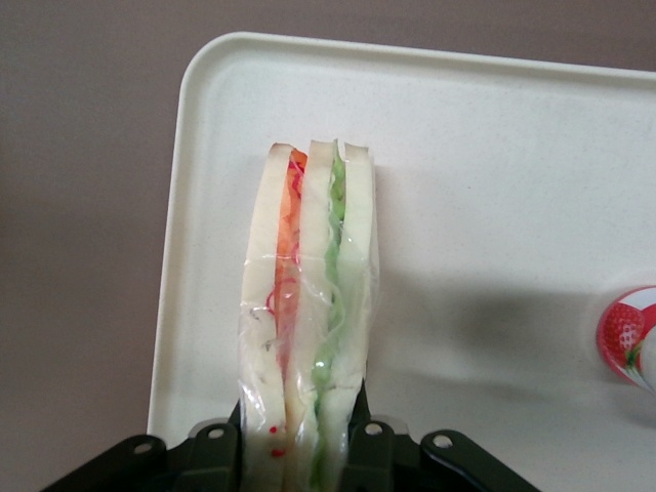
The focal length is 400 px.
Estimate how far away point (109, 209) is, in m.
0.241
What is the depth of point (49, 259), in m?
0.252
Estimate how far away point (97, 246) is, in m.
0.245
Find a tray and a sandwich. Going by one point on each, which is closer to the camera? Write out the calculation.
Tray: at (492, 154), depth ~ 19.6 cm
Sandwich: at (309, 328), depth ~ 12.7 cm
Compare the depths: 12.7 < 19.6
Answer: sandwich
